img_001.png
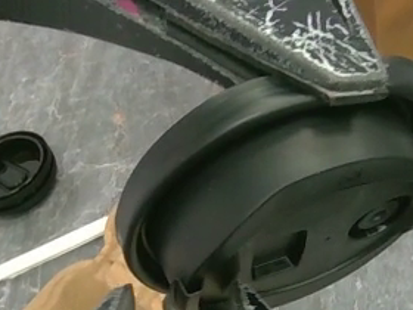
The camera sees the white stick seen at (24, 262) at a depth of 487 mm.
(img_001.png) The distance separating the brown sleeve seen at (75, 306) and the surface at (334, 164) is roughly 345 mm.
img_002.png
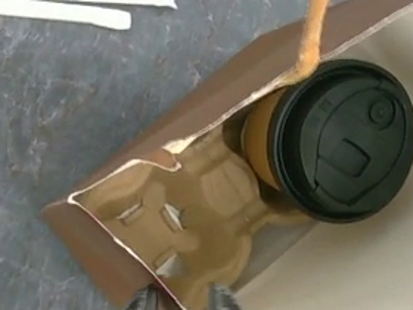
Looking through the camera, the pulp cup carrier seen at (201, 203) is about 381 mm away.
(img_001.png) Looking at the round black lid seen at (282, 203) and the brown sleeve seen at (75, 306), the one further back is the brown sleeve.
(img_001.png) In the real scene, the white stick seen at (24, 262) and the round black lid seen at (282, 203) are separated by 417 mm, point to point.
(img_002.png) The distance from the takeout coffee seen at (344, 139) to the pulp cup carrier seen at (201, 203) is 112 mm.
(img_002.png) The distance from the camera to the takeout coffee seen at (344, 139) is 308 mm.
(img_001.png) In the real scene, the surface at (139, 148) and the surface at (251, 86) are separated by 434 mm, point to point.
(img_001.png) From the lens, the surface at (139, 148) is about 549 mm away.
